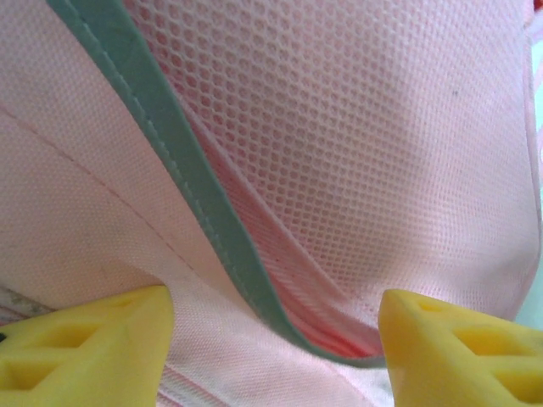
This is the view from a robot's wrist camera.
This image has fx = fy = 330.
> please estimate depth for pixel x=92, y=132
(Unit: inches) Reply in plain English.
Pixel x=92, y=132 sits 2.6 in from the camera.
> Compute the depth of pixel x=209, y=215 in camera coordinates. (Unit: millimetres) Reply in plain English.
Relative to the camera, pixel x=209, y=215 sits at a depth of 78 mm.
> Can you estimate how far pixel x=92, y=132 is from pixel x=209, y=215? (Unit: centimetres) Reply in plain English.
Pixel x=92, y=132 lies at a distance from pixel x=209, y=215 of about 3.0 cm.
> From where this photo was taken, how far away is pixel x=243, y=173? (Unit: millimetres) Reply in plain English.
Looking through the camera, pixel x=243, y=173 is about 79 mm away.
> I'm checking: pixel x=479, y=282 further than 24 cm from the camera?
No
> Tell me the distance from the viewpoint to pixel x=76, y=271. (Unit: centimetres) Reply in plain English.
Seen from the camera, pixel x=76, y=271 lies at a depth of 7.3 cm.
